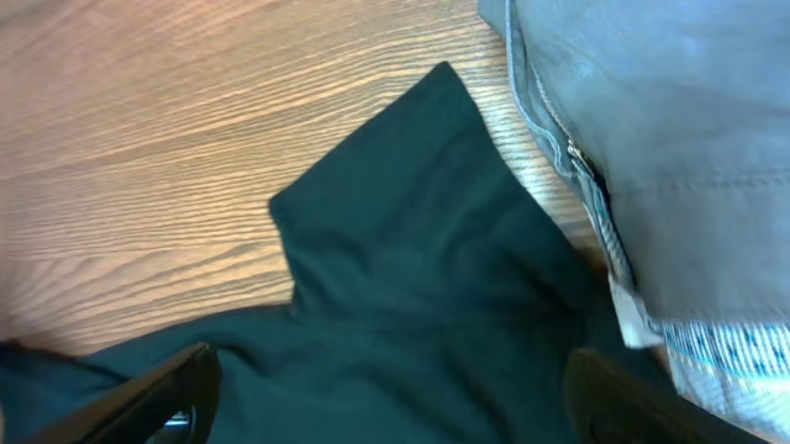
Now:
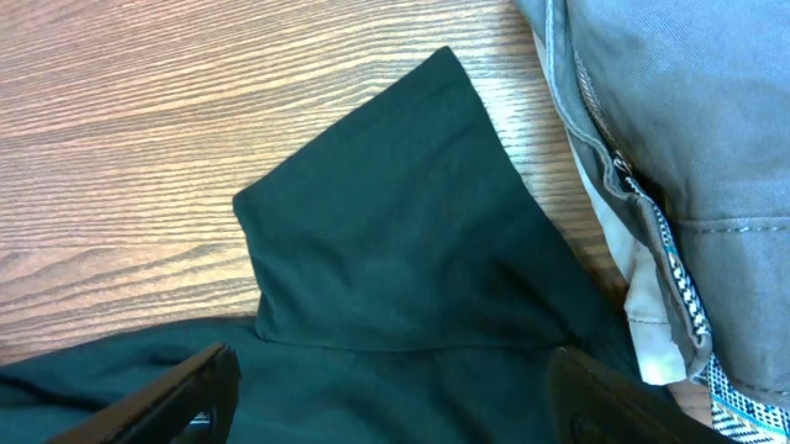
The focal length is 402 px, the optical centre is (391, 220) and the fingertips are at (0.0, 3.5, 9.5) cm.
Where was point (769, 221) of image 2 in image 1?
[662, 183]
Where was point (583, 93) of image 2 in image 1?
[540, 95]
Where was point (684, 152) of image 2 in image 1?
[600, 134]
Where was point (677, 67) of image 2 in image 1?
[596, 71]
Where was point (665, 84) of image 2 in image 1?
[588, 84]
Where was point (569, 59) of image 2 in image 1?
[528, 68]
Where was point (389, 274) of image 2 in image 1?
[402, 261]
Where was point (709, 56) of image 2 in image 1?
[620, 61]
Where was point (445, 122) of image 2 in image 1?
[445, 126]
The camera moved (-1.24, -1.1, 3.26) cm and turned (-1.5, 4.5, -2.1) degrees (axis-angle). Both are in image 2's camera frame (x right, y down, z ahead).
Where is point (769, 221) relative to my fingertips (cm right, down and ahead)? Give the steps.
Match in image 1: (662, 183)
Lens distortion: small
Without the rotation = (662, 183) rotated by (1.5, -4.5, 2.1) degrees = (620, 183)
Shift in x = 620 − 769 = -149 px
Pixels from centre = 620 − 391 = 229 px
Depth = (focal length × move right − pixels from centre × move ahead) ÷ shift = (402 × (-1.24) − 229 × 3.26) ÷ (-149) = (-498.48 − 746.54) ÷ (-149) = -1245.02 ÷ (-149) = 8.4 cm
Right of the camera = (x − centre x) × depth ÷ focal length = (769 − 391) × 8.4 ÷ 402 = 7.9 cm
Down from the camera = (y − centre y) × depth ÷ focal length = (221 − 220) × 8.4 ÷ 402 = 0.0 cm
From the fingertips = (right, down, depth) − fingertips = (7.9, 0.0, 8.4) − (0.0, 3.5, 9.5) = (7.9, -3.5, -1.1) cm
Between the fingers? no
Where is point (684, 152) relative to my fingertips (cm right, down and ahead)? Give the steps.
Match in image 1: (600, 134)
Lens distortion: small
Without the rotation = (600, 134) rotated by (1.5, -4.5, 2.1) degrees = (565, 133)
Shift in x = 565 − 684 = -119 px
Pixels from centre = 565 − 391 = 174 px
Depth = (focal length × move right − pixels from centre × move ahead) ÷ shift = (402 × (-1.24) − 174 × 3.26) ÷ (-119) = (-498.48 − 567.24) ÷ (-119) = -1065.72 ÷ (-119) = 9.0 cm
Right of the camera = (x − centre x) × depth ÷ focal length = (684 − 391) × 9.0 ÷ 402 = 6.6 cm
Down from the camera = (y − centre y) × depth ÷ focal length = (152 − 220) × 9.0 ÷ 402 = -1.5 cm
From the fingertips = (right, down, depth) − fingertips = (6.6, -1.5, 9.0) − (0.0, 3.5, 9.5) = (6.6, -5.0, -0.5) cm
Between the fingers? no
